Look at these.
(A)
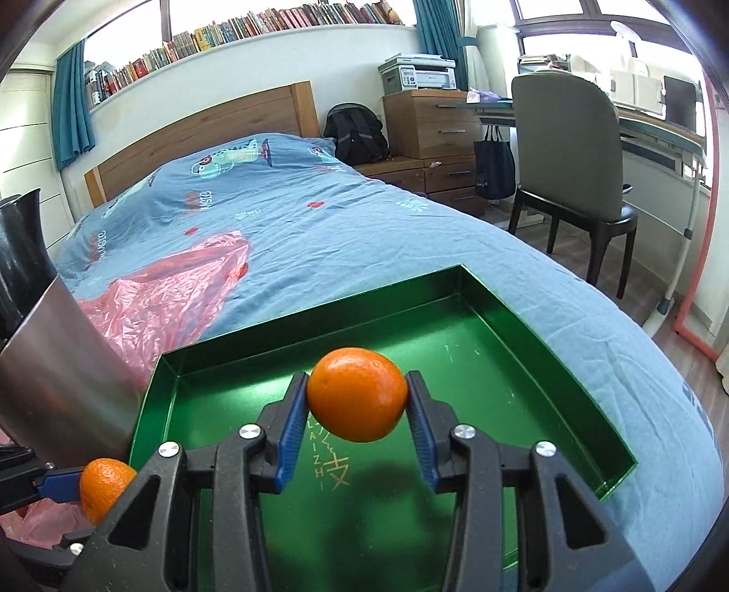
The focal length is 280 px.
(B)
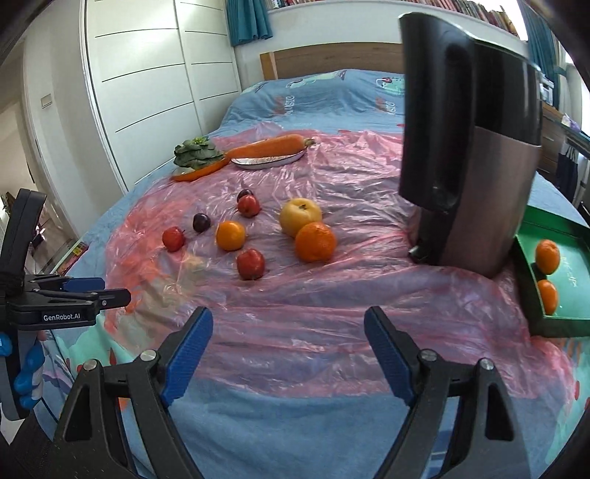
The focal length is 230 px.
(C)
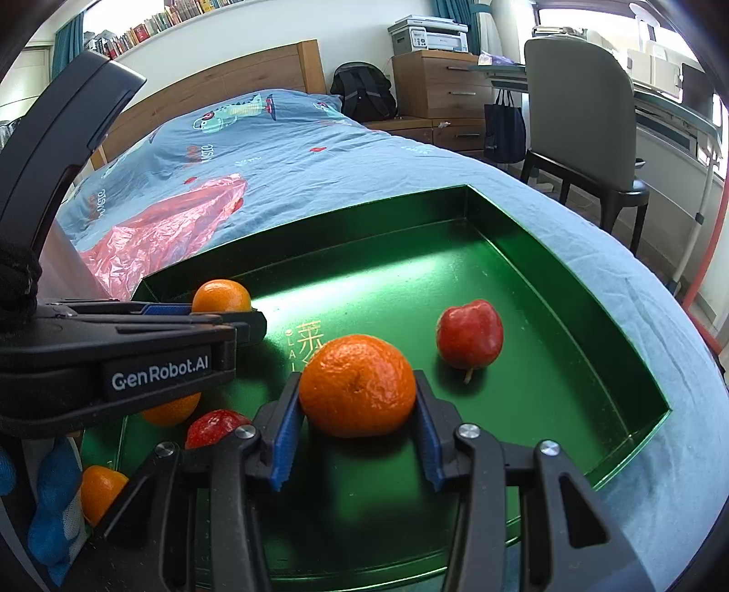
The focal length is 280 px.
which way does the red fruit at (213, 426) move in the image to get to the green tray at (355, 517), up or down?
Down
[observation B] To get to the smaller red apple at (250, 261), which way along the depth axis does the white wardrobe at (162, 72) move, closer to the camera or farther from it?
Closer
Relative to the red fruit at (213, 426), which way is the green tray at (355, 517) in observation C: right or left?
Right
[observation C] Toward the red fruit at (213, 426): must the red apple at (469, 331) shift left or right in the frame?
Left
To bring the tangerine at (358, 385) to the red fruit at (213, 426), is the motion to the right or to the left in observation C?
Left
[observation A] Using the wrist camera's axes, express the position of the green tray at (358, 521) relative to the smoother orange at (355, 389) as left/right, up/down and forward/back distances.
0cm right, 9cm down and 2cm forward
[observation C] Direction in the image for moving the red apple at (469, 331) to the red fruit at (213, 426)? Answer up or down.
Down
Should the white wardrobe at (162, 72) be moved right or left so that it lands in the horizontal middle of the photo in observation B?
Right
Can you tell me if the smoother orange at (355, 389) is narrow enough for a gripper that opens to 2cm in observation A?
No
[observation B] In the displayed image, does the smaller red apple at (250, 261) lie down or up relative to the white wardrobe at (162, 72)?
Down
